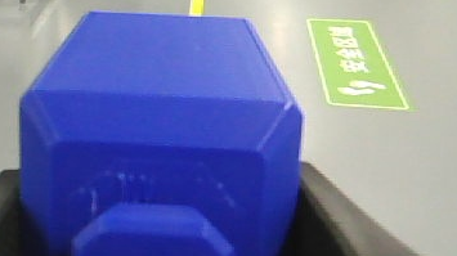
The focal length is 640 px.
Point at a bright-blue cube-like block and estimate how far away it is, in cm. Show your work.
Location: (158, 139)
Edge pixels: (20, 181), (299, 194)
Size in pixels = sqrt((299 - 20)^2 + (194 - 181)^2) = 279 px
Physical size ≈ 4.8 cm
Distance = focal length * physical size / size in pixels = 640 * 4.8 / 279 = 11.0 cm
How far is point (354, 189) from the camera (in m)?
1.744
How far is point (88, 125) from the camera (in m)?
0.105
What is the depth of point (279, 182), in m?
0.106
